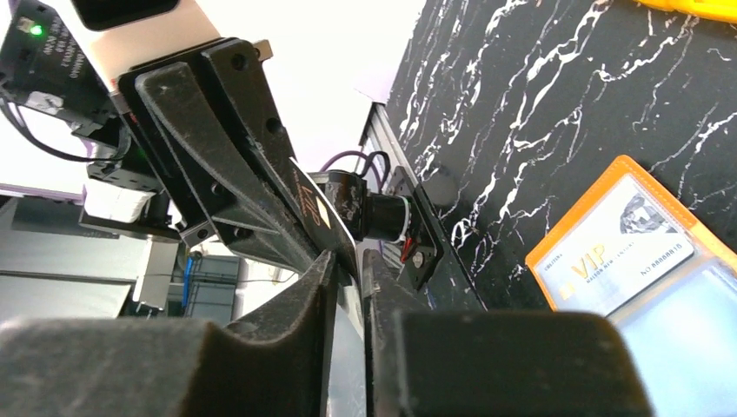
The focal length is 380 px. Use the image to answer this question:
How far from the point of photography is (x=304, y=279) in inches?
4.21

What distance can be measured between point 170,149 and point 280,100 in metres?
0.556

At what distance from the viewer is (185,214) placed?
0.203m

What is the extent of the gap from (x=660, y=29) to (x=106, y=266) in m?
3.755

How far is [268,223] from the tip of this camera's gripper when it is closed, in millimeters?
53

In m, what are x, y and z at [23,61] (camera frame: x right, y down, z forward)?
(-0.173, -0.075, 0.186)

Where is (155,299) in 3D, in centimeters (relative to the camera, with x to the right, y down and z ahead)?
(-52.2, 21.2, 91.1)

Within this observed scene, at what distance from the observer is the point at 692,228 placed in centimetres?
18.6

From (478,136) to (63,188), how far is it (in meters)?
0.757

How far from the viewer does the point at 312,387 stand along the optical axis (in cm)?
7.5

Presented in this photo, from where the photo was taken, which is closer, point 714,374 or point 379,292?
point 379,292

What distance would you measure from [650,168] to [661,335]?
3.66 inches

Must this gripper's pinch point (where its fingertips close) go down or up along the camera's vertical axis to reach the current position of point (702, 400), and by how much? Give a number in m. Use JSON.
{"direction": "down", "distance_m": 0.067}

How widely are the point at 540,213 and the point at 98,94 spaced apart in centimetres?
30.4

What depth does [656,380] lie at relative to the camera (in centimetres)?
18.5

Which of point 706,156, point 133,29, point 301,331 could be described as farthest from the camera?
point 706,156

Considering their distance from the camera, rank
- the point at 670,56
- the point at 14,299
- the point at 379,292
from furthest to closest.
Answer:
the point at 14,299 → the point at 670,56 → the point at 379,292

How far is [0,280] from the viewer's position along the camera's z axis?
9.288 ft

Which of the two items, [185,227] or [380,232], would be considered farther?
[380,232]

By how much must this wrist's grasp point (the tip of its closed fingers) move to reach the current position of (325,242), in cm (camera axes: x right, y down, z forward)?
(-1.1, -0.4, 1.4)

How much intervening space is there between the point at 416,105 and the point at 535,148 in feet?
0.915

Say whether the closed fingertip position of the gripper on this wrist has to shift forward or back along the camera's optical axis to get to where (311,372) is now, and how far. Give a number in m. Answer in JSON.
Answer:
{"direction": "back", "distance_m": 0.076}

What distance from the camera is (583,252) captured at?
23.8cm

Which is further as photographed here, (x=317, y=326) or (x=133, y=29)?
(x=133, y=29)

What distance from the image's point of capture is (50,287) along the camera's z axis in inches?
114.35

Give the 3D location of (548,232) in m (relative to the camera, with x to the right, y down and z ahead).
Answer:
(0.129, 0.014, 0.270)

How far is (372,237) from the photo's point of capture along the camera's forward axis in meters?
0.485
